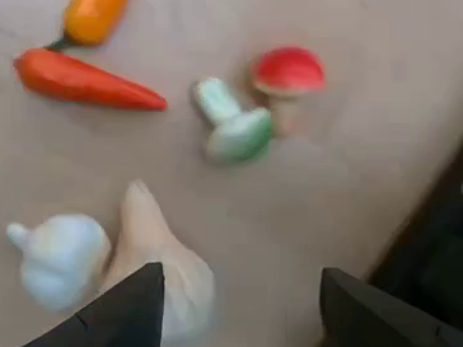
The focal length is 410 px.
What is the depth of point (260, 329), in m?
0.20
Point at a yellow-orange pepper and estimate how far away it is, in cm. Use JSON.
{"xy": [94, 12], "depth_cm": 14.0}
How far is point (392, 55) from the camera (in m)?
0.18
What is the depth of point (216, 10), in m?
0.16
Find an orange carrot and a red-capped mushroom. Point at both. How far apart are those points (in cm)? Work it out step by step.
Orange carrot: at (55, 74), depth ≈ 14.1 cm
Red-capped mushroom: at (289, 74), depth ≈ 15.0 cm
Difference across the image ≈ 8.2 cm
Depth difference = 15.0 - 14.1 = 0.9 cm
Straight-line distance = sqrt(difference across the image^2 + depth difference^2) = sqrt(8.2^2 + 0.9^2) = 8.2 cm
